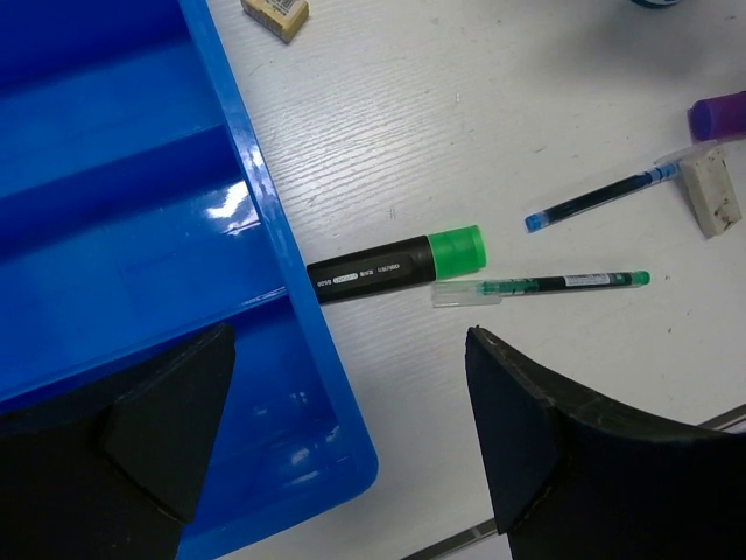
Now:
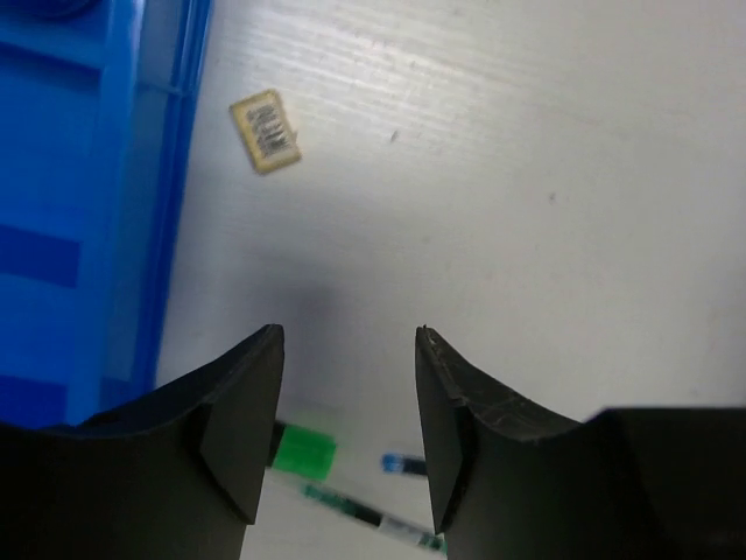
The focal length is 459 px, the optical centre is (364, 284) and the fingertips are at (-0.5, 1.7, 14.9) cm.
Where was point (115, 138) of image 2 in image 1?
out of view
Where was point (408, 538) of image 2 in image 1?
[598, 282]
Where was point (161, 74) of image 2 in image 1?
out of view
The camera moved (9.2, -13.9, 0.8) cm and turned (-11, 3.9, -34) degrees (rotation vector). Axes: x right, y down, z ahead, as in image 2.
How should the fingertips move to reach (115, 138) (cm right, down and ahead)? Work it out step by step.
Same point in image 1: out of view, so can't triangulate
Depth ≈ 14.1 cm
Right of the camera = (x - centre x) × depth / focal length = (115 - 364) × 14.1 / 459 = -7.6 cm
Down from the camera = (y - centre y) × depth / focal length = (138 - 284) × 14.1 / 459 = -4.5 cm
Offset = (right, down, depth) - fingertips = (-7.6, -4.5, 14.1) - (-0.5, 1.7, 14.9) = (-7.1, -6.2, -0.8) cm
Between the fingers? no
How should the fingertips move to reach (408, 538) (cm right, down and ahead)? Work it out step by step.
Same point in image 1: (598, 282)
Lens distortion: small
Without the rotation = (598, 282) rotated by (11, -3.9, 34) degrees = (547, 318)
Disparity in y = 318 - 538 = -220 px
Pixels from centre = 318 - 284 = 34 px
Depth = (focal length × move down - pixels from centre × move ahead) / disparity = (459 × (-13.9) - 34 × 0.8) / (-220) = (-6380.1 - 27.2) / (-220) = -6407.3 / (-220) = 29.1 cm
Right of the camera = (x - centre x) × depth / focal length = (408 - 364) × 29.1 / 459 = 2.8 cm
Down from the camera = (y - centre y) × depth / focal length = (538 - 284) × 29.1 / 459 = 16.1 cm
Offset = (right, down, depth) - fingertips = (2.8, 16.1, 29.1) - (-0.5, 1.7, 14.9) = (3.3, 14.4, 14.2) cm
Between the fingers? no
